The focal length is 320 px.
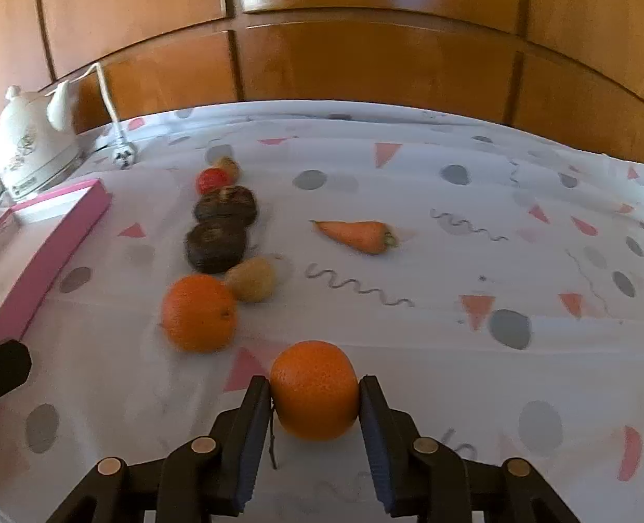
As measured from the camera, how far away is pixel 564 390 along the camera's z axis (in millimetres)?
128

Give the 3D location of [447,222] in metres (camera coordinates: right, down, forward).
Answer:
(0.098, -0.032, 0.236)

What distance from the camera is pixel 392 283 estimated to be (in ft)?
0.624

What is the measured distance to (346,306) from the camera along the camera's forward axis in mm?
177

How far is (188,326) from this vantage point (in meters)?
0.137

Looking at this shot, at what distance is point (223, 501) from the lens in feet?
0.179

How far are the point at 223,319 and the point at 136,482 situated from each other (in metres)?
0.092

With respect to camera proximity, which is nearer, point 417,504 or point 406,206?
point 417,504

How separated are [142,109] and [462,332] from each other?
0.539 m

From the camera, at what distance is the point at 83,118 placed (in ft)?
1.386

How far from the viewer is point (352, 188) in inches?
10.53

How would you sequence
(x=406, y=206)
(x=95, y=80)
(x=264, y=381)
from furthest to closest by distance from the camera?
(x=95, y=80) → (x=406, y=206) → (x=264, y=381)

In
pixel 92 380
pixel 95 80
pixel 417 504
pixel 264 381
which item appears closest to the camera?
pixel 417 504

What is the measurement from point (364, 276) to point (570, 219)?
0.784ft

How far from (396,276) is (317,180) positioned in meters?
0.125

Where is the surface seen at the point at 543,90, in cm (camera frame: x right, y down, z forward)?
(31.4, -25.5, 32.6)

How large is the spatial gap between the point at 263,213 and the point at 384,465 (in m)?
0.206

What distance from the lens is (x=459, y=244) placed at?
8.57 inches

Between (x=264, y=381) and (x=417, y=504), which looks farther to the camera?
(x=264, y=381)

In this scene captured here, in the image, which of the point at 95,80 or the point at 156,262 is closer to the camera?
the point at 156,262

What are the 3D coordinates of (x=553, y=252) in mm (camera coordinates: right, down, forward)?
(190, -13, 213)

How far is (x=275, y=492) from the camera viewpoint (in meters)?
0.101

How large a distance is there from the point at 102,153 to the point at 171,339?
0.430m
